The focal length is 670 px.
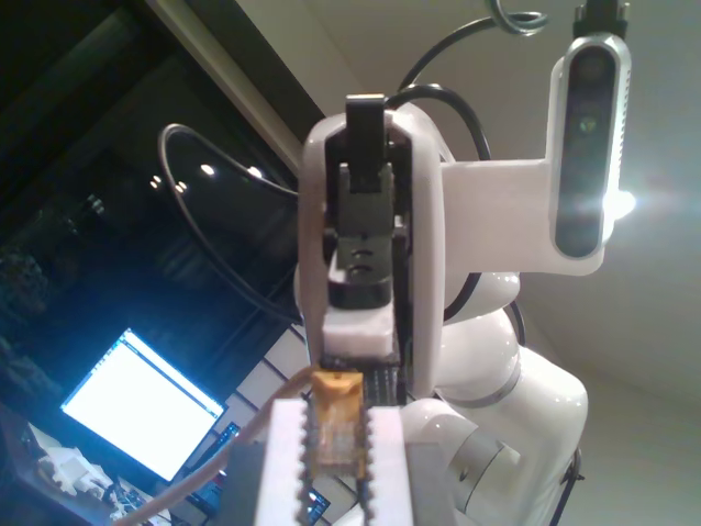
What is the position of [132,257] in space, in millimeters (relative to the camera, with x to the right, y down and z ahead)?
(-832, -21, 2571)

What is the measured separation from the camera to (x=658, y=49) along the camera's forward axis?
182.1cm

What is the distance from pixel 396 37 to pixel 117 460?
64.71 inches

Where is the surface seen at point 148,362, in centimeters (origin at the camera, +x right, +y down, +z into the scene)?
(-63.2, 31.4, 211.1)

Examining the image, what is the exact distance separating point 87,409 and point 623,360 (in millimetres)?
2476

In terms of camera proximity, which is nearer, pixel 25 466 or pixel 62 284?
pixel 25 466

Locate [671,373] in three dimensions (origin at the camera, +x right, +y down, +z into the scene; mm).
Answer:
(1487, 513, 3122)

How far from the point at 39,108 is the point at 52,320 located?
2.442 ft

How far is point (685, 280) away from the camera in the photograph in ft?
8.302

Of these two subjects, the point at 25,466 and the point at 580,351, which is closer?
the point at 25,466

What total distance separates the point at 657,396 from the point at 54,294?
9.245ft

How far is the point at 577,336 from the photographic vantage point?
338.4 cm

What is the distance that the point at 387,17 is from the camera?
225.4cm

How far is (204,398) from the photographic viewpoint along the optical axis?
7.202ft

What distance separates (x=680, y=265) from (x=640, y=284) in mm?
251

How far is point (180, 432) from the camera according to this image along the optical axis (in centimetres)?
215.3

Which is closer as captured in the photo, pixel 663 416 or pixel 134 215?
pixel 134 215

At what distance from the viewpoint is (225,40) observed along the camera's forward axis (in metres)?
2.571

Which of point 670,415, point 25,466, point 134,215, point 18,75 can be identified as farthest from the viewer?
point 670,415

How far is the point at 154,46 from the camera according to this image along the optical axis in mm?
2544

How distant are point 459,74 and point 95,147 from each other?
1.327 m

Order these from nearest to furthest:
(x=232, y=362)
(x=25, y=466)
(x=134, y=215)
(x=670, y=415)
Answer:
(x=25, y=466) → (x=134, y=215) → (x=232, y=362) → (x=670, y=415)

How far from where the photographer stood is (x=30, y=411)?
2231mm
